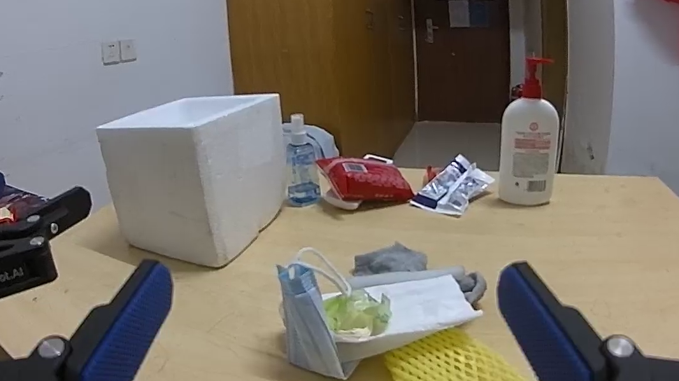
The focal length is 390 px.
1. Compared with 1 inch, is the red packet wider? (yes/no)
Yes.
2. Taking the lotion pump bottle at pixel <527, 144> as the fixed target, in which direction, right or left, must the red packet travel within the frame?
right
3. With the blue face mask as the reference, is the lotion pump bottle at pixel <527, 144> down or up on screen?
up
4. hey, quick one: if someone slid the small spray bottle at pixel <301, 163> over to the grey sock, would it be getting closer to the camera or farther from it?
closer
5. left or right: which way does the white paper bag at pixel <421, 303> go to reach the small spray bottle at pixel <301, 163>?
left
6. The blue face mask stays where it is. Does the white paper bag at pixel <421, 303> need to be moved left or right to reach it?
left
7. Which vertical direction in the frame gets the red packet over to the grey sock?
down
8. right or left: where does the grey sock have to go to get to the lotion pump bottle at pixel <527, 144>?
right
